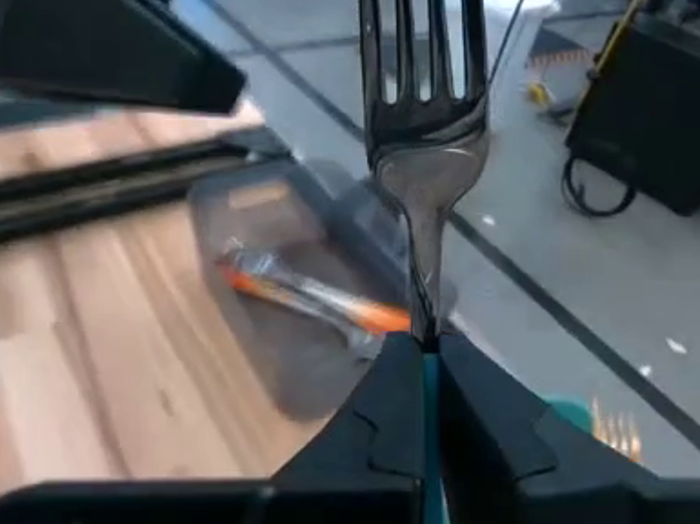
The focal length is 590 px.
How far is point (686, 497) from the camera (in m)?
0.035
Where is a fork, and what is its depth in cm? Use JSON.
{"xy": [424, 133], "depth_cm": 10.5}
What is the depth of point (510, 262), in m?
1.923
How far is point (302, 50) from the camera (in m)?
2.926
